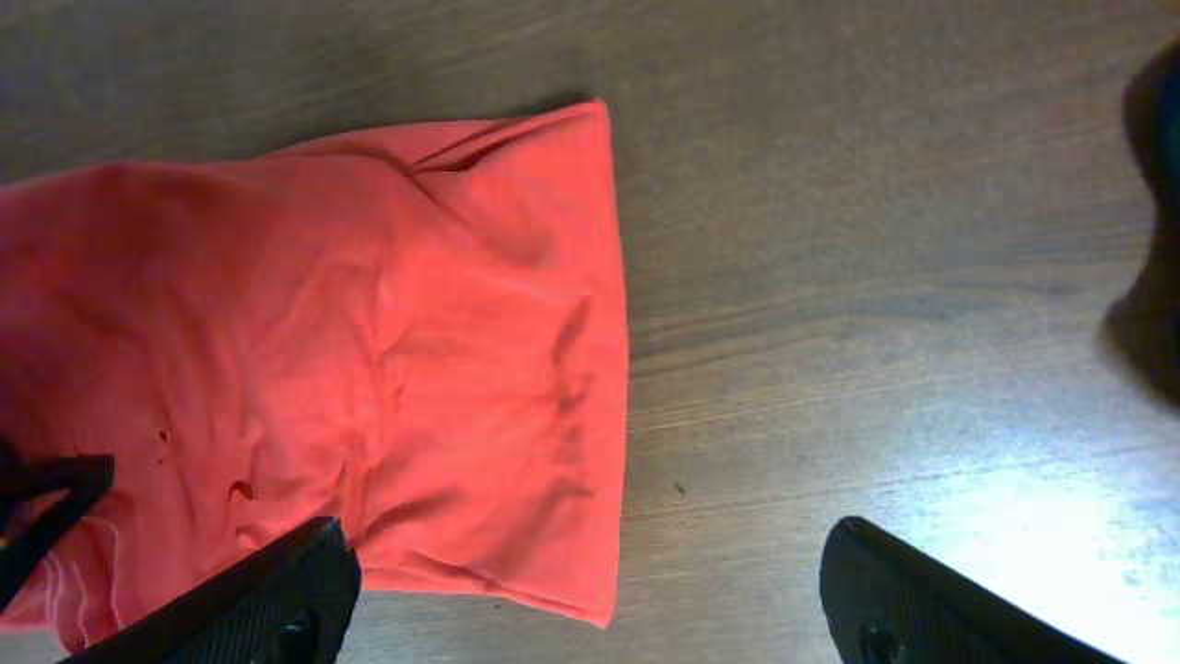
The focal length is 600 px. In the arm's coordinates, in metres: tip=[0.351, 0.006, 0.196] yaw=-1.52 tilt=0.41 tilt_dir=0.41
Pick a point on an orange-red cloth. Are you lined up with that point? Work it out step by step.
Orange-red cloth: at (314, 323)
Going straight down, the gripper lands at: (649, 381)
Offset right in the picture ~ -0.165 m
Offset up in the picture ~ 0.028 m
Picture right, in the arm's axes = (cos(yaw), sin(yaw)) = (cos(-1.52), sin(-1.52)) = (0.051, -0.999)
Picture up, in the arm's axes = (-sin(yaw), cos(yaw)) = (0.999, 0.051)
Move = offset right * picture right + offset up * picture up = -0.165 * (0.051, -0.999) + 0.028 * (0.999, 0.051) = (0.020, 0.166) m
New position = tip + move = (0.351, 0.006) + (0.020, 0.166) = (0.371, 0.172) m
Length of the move = sqrt(0.020**2 + 0.166**2) = 0.167 m
Lined up (within 0.02 m)? 0.167 >= 0.02, so no
